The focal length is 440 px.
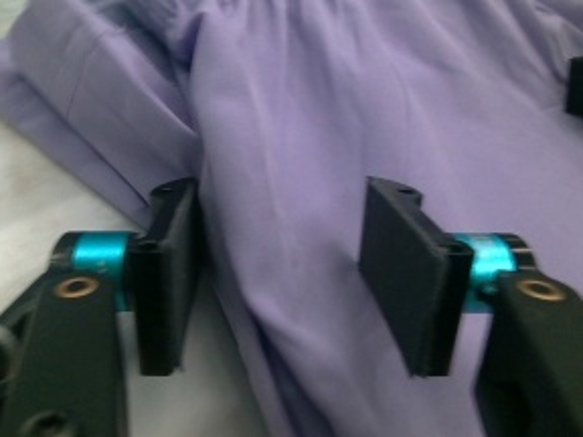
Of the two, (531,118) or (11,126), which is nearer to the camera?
(11,126)

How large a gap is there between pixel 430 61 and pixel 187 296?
11.7 centimetres

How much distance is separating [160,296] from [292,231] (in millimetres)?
40

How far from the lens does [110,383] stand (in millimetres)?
47

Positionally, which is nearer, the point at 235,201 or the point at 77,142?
the point at 235,201

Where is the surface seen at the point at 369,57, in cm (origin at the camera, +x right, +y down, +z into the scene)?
(2.3, -4.7, 13.1)

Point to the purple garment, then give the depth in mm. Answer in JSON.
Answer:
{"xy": [379, 98], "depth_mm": 124}

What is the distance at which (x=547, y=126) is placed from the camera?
0.162 m

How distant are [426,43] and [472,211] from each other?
61mm

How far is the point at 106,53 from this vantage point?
0.092 m

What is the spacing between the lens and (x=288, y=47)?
126 millimetres

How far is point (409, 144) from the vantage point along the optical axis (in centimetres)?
12.1

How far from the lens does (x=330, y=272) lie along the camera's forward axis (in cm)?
10.1

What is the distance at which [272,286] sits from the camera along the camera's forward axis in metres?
0.088

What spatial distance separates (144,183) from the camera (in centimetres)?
9.7

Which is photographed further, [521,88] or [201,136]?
[521,88]

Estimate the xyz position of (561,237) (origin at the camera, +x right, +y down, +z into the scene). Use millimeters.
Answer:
(78, 5, 136)
